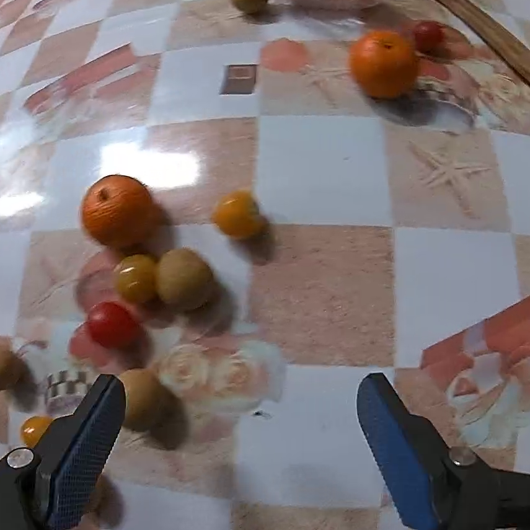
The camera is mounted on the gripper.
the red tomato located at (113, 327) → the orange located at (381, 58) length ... 181 mm.
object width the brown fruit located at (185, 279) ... 24 mm.
